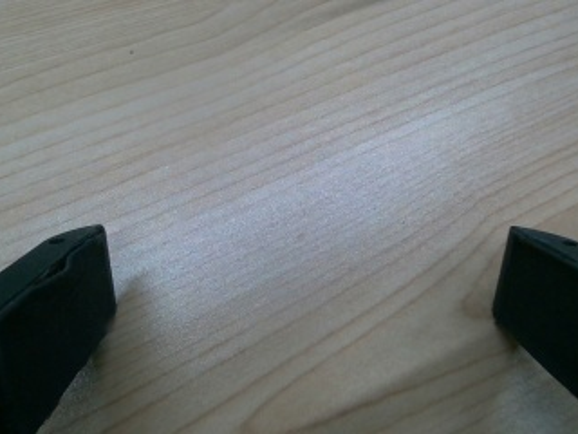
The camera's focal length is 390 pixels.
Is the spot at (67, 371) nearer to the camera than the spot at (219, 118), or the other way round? the spot at (67, 371)
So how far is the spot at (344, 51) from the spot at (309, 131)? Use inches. 1.5 in
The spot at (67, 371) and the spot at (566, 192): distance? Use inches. 5.3 in
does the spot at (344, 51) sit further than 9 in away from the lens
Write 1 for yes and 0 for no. 0
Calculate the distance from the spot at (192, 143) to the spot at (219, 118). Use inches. 0.5 in
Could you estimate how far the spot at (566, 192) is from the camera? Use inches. 4.6 in
